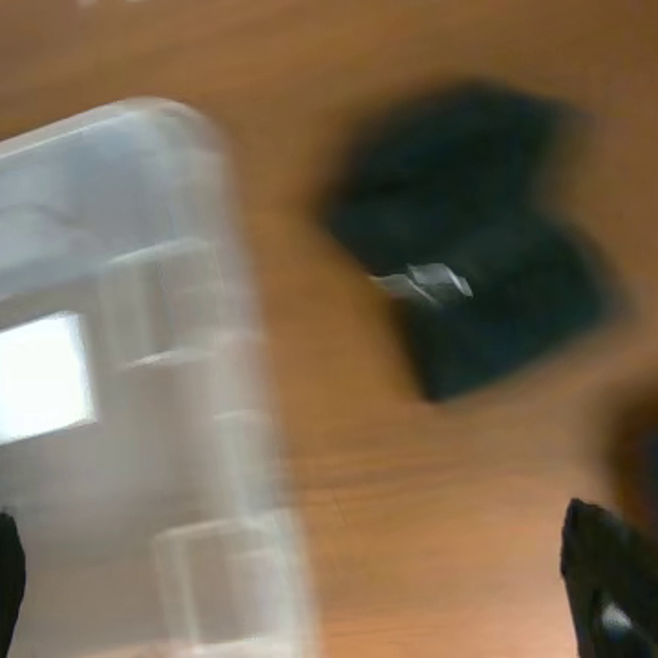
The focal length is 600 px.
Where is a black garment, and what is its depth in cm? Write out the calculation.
Location: (432, 209)
Edges: (412, 102), (544, 353)
Span in the image = sqrt((544 - 412)^2 + (353 - 102)^2) = 284 px
Real span ≈ 17.0 cm
Depth = focal length * real span / span in the image = 600 * 17.0 / 284 = 35.9 cm
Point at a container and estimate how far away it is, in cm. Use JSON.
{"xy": [35, 264], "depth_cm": 35.7}
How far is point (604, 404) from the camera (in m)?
0.32
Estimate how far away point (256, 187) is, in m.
0.38
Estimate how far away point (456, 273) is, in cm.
34.0
